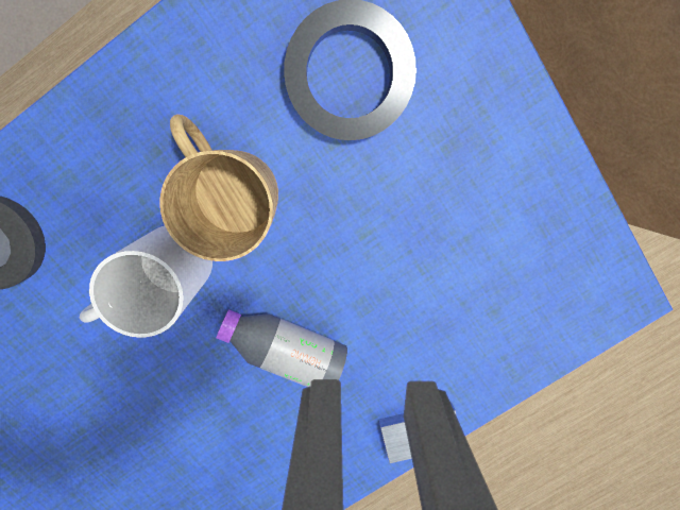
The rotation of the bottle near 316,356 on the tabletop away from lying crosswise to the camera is 25 degrees.
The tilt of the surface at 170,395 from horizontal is 0 degrees.
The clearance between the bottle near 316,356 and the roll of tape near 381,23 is 0.181 m.
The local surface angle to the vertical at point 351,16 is 90 degrees.
